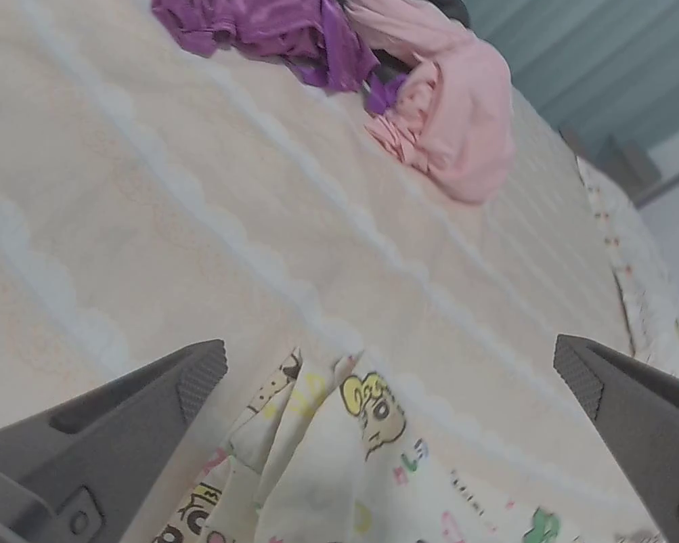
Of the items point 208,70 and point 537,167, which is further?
point 537,167

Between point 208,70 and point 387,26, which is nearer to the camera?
point 208,70

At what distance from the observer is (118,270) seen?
0.454 feet

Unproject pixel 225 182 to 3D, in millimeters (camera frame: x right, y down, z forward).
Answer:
(-63, -46, 184)

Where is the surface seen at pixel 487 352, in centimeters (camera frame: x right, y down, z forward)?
(11.3, 6.8, 26.6)

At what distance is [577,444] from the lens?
11.66 inches

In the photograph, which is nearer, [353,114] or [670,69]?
[353,114]

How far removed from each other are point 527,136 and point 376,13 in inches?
23.65

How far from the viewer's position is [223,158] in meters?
0.19

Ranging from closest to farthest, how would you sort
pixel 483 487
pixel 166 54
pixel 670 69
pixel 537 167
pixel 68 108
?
1. pixel 68 108
2. pixel 166 54
3. pixel 483 487
4. pixel 537 167
5. pixel 670 69

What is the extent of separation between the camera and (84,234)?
132mm

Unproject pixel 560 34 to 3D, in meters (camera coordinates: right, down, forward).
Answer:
(0.860, -0.882, 0.982)

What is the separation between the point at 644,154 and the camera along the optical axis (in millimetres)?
1111

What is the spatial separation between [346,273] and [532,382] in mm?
207

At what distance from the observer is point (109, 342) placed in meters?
0.13

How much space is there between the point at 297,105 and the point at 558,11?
1.38 metres

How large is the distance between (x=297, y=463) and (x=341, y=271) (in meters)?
0.12

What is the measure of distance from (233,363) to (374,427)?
67 millimetres

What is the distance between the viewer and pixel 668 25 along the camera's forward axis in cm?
76.6

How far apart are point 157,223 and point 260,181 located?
0.07 m

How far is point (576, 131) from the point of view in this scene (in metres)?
1.26

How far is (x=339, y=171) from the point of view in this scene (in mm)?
242

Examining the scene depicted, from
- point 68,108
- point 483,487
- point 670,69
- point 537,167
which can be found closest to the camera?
point 68,108
